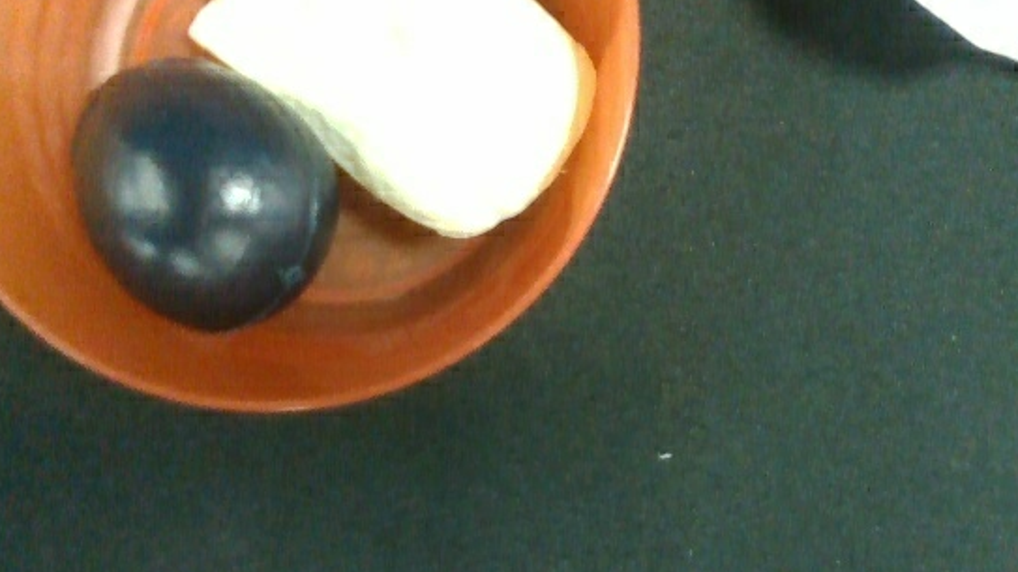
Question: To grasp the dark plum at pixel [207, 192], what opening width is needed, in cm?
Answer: 4.9 centimeters

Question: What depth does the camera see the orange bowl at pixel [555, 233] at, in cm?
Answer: 19.2 centimeters

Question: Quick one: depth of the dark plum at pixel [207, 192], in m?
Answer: 0.190 meters

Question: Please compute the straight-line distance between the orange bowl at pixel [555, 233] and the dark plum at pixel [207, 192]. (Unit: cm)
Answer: 5.8 centimeters

